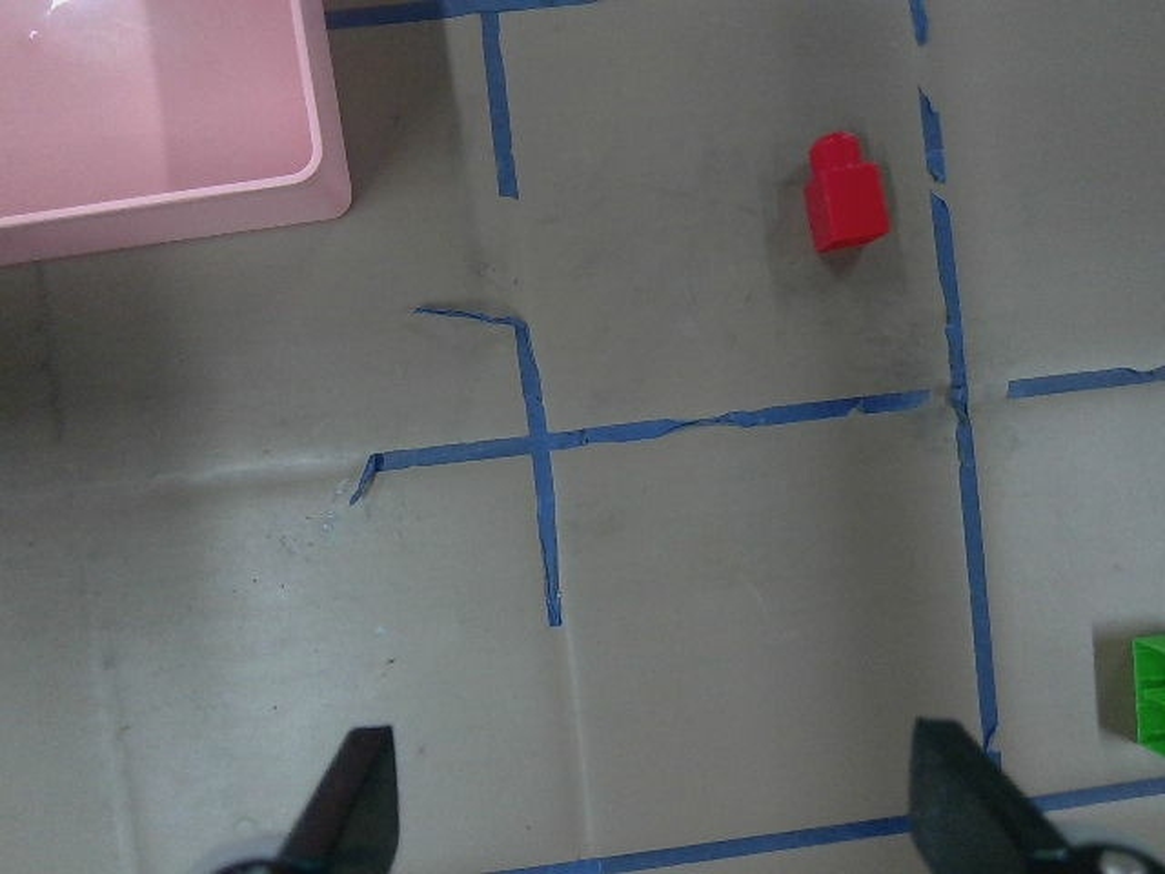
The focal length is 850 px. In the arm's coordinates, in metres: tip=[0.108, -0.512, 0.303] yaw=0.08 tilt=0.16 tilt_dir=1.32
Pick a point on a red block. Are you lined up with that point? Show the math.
Red block: pixel (847, 192)
Spot straight below the gripper: (582, 561)
Offset right in the picture ≈ 0.139 m
Offset up in the picture ≈ 0.193 m
Picture right, in the arm's axes = (cos(yaw), sin(yaw)) = (cos(0.08), sin(0.08)) = (0.997, 0.080)
Picture up, in the arm's axes = (-sin(yaw), cos(yaw)) = (-0.080, 0.997)
Move = offset right × picture right + offset up × picture up = 0.139 × (0.997, 0.080) + 0.193 × (-0.080, 0.997) = (0.123, 0.204) m
Target = tip + move = (0.108, -0.512) + (0.123, 0.204) = (0.231, -0.308) m
Distance to move = √(0.123² + 0.204²) = 0.238 m
Lined up (within 0.02 m)? 0.238 ≥ 0.02, so no
